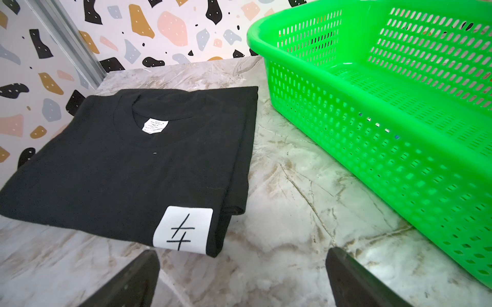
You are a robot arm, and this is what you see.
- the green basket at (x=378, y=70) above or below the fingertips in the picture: above
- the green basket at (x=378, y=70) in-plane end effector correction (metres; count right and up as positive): [0.228, 0.080]
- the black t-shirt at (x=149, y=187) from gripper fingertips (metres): 0.138
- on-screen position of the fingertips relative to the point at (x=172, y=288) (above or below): above
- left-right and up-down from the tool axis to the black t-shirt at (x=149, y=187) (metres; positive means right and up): [-0.102, -0.023]
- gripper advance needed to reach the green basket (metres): 0.259
